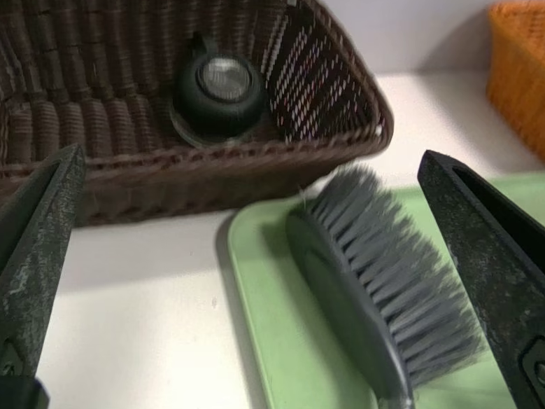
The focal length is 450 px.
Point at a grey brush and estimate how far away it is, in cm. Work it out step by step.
Position in the image: (383, 282)
Edges: (325, 186), (439, 376)
Size in the image = √((439 - 325)² + (376 - 186)²) = 222 px
Physical size ≈ 13.6 cm
Depth = focal length × physical size / size in the image = 450 × 13.6 / 222 = 27.6 cm
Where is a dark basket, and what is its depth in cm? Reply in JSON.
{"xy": [40, 67], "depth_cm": 38.0}
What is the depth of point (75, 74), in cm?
38.9
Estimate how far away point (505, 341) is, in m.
0.086
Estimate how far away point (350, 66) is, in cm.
32.4
